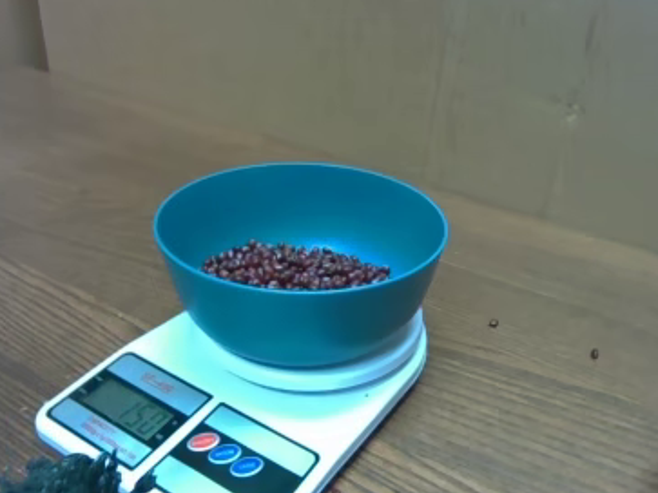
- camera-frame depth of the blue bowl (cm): 42.2
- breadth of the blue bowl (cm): 13.5
